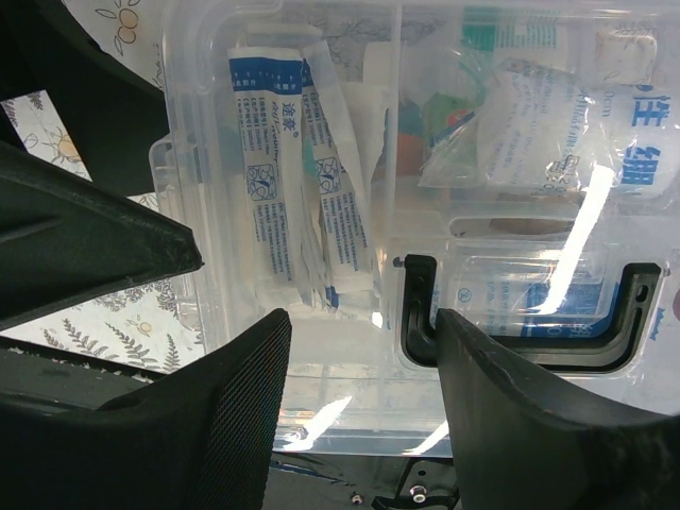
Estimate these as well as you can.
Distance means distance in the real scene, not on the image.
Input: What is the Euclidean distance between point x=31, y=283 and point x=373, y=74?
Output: approximately 17.9 centimetres
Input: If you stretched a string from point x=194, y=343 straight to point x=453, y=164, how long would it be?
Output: approximately 25.4 centimetres
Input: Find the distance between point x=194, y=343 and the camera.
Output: approximately 33.1 centimetres
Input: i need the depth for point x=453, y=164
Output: approximately 13.8 centimetres
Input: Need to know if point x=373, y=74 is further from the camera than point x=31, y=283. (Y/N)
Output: Y
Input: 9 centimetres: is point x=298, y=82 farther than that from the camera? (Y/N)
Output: Y
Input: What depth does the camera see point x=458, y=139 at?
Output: approximately 13.5 centimetres
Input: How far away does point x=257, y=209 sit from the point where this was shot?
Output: approximately 14.9 centimetres
